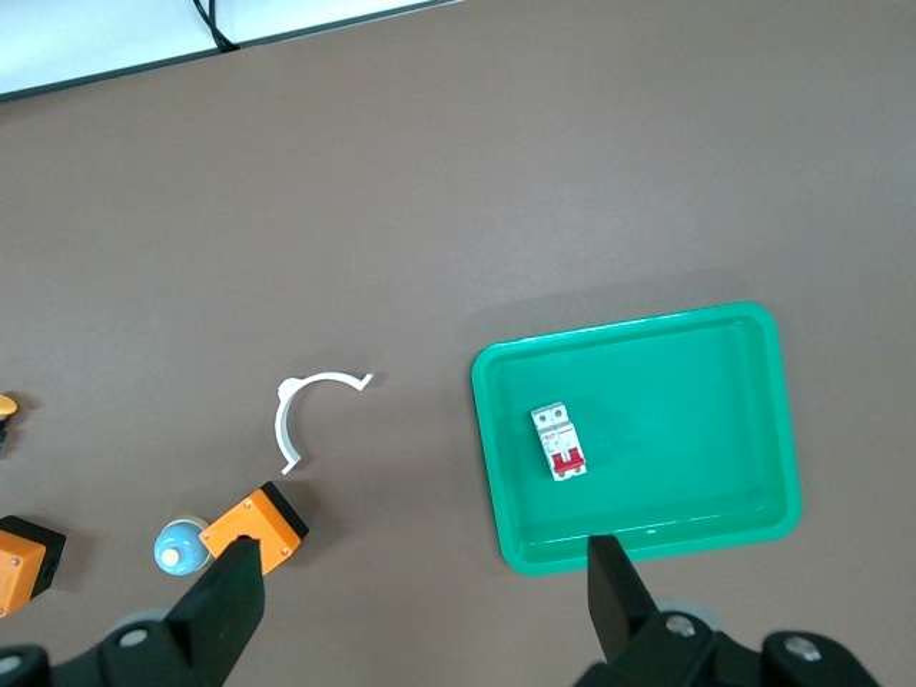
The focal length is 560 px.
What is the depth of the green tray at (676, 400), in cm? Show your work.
Physical size ≈ 33.0 cm
Edges: (487, 464), (788, 415)
Size in pixels = √((788 - 487)² + (464 - 415)²) = 305 px
Distance = focal length · physical size / size in pixels = 560 · 33.0 / 305 = 60.6 cm
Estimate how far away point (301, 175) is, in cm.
62.6
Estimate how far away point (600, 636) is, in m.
0.135
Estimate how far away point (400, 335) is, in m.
0.633
